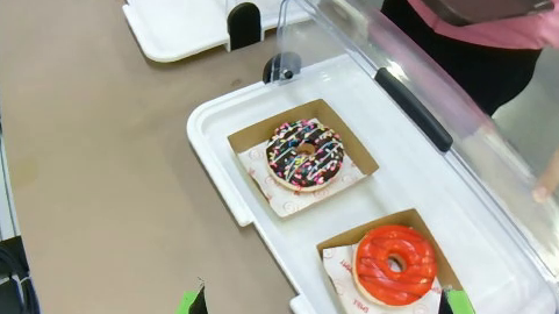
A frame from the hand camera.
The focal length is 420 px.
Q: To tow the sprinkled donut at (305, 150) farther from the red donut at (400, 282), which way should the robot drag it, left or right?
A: left
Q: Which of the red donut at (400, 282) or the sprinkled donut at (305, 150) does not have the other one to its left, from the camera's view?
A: the sprinkled donut
